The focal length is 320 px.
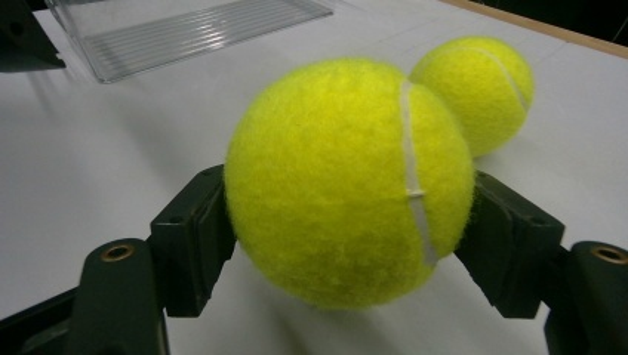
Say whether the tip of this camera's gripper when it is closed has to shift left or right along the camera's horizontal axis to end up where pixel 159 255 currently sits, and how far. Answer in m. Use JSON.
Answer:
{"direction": "left", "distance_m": 0.040}

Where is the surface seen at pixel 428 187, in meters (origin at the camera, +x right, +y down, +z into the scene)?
(0.019, 0.002, 0.053)

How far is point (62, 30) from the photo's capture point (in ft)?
1.00

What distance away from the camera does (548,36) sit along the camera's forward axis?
1.082ft

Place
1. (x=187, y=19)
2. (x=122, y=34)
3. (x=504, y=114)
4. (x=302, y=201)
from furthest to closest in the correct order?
(x=187, y=19)
(x=122, y=34)
(x=504, y=114)
(x=302, y=201)

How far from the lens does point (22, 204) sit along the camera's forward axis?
0.531 feet

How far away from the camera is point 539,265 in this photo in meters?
0.06

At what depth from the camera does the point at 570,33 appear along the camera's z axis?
374 mm

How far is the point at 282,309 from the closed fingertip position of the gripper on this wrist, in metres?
0.06

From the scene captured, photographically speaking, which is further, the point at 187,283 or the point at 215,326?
the point at 215,326

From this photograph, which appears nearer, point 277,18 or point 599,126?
point 599,126

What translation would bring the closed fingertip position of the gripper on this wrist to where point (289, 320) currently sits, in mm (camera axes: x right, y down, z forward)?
(-18, 50, 15)

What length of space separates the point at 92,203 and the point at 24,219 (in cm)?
3.0

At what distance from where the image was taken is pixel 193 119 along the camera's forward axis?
216 millimetres

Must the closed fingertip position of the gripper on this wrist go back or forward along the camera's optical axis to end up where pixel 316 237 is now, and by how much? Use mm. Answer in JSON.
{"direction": "back", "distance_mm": 57}

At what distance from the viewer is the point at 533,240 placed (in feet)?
0.20

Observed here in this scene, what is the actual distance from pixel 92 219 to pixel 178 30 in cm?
22.9

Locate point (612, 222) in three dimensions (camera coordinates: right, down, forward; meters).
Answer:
(0.153, 0.023, 0.164)

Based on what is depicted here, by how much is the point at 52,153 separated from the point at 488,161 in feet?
0.85

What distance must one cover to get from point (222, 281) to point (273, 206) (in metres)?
0.10

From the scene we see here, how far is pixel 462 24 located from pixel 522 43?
64 millimetres

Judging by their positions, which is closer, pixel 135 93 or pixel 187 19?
pixel 135 93

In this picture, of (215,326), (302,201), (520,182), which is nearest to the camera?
(302,201)

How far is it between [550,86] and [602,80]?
0.164ft

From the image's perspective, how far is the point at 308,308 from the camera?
0.13 m

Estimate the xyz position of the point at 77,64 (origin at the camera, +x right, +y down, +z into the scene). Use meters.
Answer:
(-0.194, -0.093, 0.262)

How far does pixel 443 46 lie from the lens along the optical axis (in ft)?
0.55
